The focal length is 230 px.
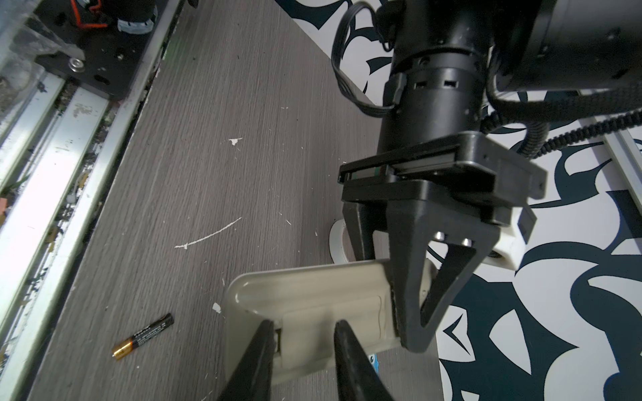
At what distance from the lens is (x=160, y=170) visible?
9.15 inches

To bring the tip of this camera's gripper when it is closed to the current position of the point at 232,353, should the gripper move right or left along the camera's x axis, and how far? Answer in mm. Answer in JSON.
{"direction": "left", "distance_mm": 30}

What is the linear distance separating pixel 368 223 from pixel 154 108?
0.250 meters

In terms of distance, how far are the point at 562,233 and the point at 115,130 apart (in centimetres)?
81.4

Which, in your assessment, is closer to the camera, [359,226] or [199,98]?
[359,226]

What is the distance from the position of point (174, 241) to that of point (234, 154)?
125 mm

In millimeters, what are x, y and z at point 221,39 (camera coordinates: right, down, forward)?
(-123, -224, 327)

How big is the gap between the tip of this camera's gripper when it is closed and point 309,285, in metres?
0.019

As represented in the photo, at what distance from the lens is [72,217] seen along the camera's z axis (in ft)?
0.594

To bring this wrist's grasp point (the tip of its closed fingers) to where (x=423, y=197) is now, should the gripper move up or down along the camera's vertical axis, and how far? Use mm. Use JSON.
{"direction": "up", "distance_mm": 53}

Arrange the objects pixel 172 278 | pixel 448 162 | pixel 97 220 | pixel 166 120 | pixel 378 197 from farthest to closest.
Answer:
pixel 166 120, pixel 172 278, pixel 97 220, pixel 378 197, pixel 448 162

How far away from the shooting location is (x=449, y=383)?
0.561 metres

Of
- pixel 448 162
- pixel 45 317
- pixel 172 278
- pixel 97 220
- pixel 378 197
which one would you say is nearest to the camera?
pixel 448 162

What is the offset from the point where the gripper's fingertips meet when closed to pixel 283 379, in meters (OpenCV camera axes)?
(-0.009, 0.022, 0.004)

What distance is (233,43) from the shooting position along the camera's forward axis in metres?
0.341

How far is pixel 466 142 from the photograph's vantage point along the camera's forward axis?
0.090 meters

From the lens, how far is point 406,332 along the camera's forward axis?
0.120 metres

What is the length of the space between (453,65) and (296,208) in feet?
0.846

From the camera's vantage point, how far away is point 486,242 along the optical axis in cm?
12.3

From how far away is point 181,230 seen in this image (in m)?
0.233

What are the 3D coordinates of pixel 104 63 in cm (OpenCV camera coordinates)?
(-18.9, -12.3, 21.1)

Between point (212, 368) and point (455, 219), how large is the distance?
9.72 inches

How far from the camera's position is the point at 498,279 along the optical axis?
55.5 cm

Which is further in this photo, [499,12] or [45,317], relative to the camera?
[45,317]

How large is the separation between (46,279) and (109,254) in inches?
1.49

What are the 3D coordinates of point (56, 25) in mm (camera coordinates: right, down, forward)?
(-216, -145, 194)

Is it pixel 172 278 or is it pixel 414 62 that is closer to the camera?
pixel 414 62
